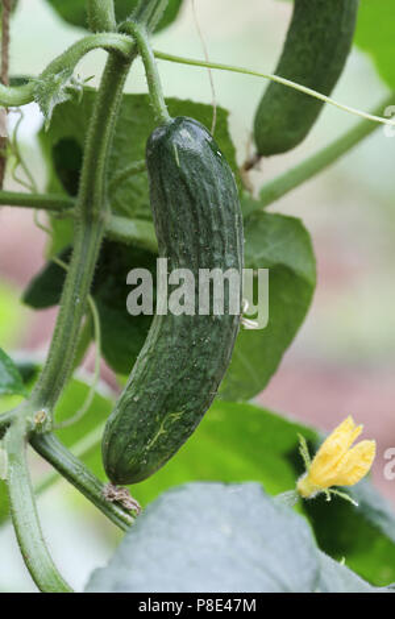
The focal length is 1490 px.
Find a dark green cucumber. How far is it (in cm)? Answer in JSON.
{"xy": [179, 339], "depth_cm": 58.8}
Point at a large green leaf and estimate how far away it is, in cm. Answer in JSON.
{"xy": [221, 547], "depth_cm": 50.9}
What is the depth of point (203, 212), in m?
0.590
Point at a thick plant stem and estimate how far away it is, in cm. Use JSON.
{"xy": [84, 235], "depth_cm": 67.4}
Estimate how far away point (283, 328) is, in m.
0.783
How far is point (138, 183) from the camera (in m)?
0.754
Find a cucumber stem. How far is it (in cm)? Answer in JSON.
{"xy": [28, 515], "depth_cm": 59.0}
